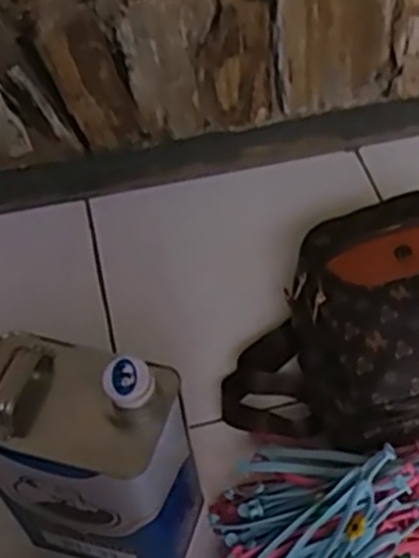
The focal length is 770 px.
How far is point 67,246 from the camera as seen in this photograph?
1.10 meters

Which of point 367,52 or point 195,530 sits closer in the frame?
point 195,530

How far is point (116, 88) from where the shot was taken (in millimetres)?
992

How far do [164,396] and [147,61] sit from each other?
1.674ft

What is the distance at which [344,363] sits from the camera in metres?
0.77

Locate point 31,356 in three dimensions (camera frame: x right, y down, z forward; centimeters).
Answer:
(-14.5, 6.4, 63.6)

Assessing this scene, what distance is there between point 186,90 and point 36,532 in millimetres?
575

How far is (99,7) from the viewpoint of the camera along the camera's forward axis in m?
0.93

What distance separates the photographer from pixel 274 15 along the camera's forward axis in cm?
97.4

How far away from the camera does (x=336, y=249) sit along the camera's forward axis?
0.83 meters

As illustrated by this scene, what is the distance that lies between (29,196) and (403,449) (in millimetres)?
599

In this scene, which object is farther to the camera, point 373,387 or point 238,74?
point 238,74

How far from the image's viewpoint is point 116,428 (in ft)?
2.06

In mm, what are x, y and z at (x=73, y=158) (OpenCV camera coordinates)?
(-178, -157, 1049)

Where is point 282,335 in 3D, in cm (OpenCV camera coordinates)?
(8.5, 6.7, 89.5)

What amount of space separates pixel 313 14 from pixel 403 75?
0.17 m

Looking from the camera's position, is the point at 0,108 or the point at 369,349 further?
the point at 0,108

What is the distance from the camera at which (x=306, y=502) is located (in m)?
0.70

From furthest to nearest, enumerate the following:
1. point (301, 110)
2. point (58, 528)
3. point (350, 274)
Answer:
point (301, 110)
point (350, 274)
point (58, 528)

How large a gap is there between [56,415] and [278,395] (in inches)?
12.14

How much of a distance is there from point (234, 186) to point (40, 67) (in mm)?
298

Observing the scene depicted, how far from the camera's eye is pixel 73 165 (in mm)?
1054

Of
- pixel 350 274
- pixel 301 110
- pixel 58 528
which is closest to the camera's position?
pixel 58 528
